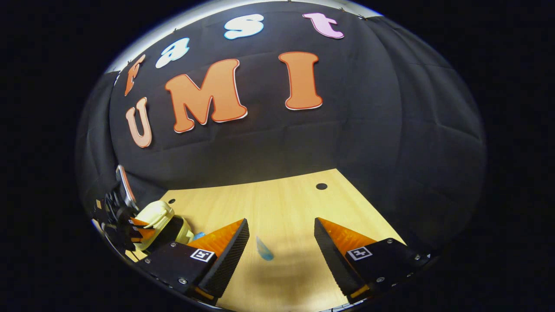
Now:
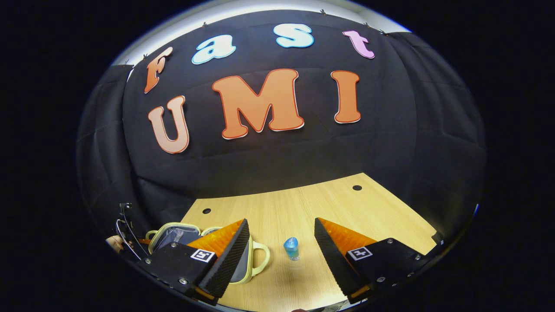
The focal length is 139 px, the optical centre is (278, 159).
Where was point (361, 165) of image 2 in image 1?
[330, 160]
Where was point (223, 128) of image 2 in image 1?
[174, 123]
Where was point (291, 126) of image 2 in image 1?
[234, 116]
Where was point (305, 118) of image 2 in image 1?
[249, 107]
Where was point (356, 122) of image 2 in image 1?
[316, 109]
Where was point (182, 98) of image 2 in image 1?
[144, 99]
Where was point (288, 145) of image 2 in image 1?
[234, 137]
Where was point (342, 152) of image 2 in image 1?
[300, 143]
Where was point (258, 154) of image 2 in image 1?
[207, 147]
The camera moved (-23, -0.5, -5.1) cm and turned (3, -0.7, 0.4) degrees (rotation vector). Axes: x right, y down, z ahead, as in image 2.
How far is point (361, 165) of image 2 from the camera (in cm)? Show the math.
Same point in image 1: (330, 160)
Lens distortion: too large to triangulate
Estimated depth ≈ 74.0 cm
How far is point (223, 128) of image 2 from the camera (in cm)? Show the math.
Same point in image 1: (174, 123)
Lens distortion: too large to triangulate
Estimated depth ≈ 56.9 cm
